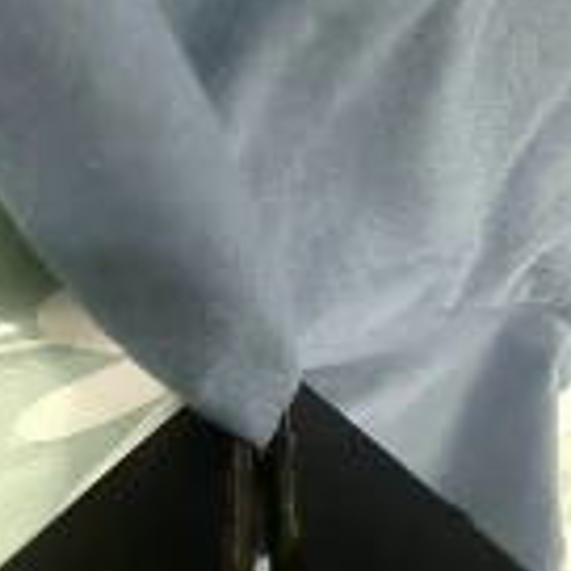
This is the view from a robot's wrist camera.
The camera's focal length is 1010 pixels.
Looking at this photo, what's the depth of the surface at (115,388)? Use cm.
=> 18.0cm
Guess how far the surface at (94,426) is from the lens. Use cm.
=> 18.2cm
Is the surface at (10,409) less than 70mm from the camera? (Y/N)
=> N
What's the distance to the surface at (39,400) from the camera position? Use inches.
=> 6.7in
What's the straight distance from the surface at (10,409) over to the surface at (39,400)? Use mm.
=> 5mm
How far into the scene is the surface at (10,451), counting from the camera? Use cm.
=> 17.1cm
